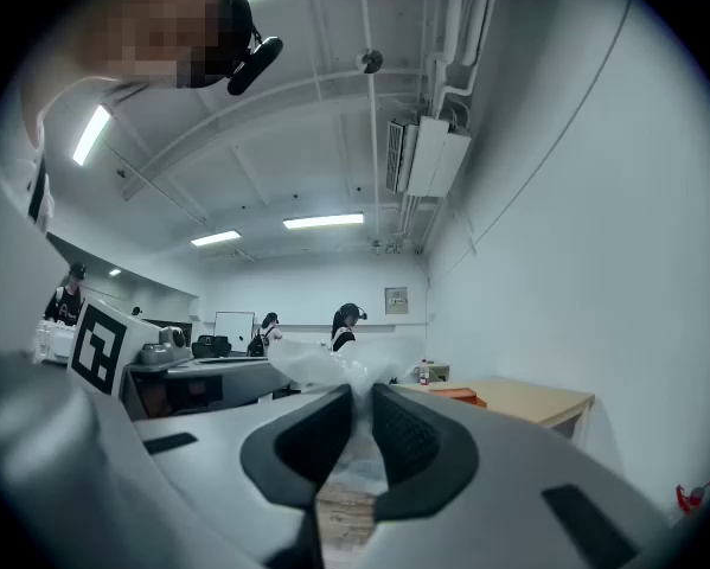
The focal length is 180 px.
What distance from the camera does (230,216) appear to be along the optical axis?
311.9 centimetres

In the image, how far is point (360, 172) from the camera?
96.59 inches

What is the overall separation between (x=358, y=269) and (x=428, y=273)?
4.932 ft

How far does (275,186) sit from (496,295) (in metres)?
3.374

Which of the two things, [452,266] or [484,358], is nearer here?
[484,358]

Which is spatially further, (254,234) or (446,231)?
(254,234)

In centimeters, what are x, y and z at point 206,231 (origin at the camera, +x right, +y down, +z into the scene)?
(-323.5, -119.6, 324.0)

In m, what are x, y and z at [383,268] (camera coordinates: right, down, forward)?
(0.616, -0.350, 3.843)

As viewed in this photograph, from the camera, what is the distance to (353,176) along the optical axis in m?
2.514

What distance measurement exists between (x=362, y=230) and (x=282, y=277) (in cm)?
209.6

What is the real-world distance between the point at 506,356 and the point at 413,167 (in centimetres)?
209.9

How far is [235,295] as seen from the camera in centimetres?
402.6

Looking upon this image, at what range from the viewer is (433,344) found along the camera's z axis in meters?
3.132

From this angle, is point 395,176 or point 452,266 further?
point 452,266

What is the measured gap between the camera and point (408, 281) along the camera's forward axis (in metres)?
3.701

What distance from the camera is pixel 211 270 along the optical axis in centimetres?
435.2

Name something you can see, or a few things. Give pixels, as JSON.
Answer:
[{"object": "box", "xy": [460, 396]}]

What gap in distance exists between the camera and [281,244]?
12.388 ft
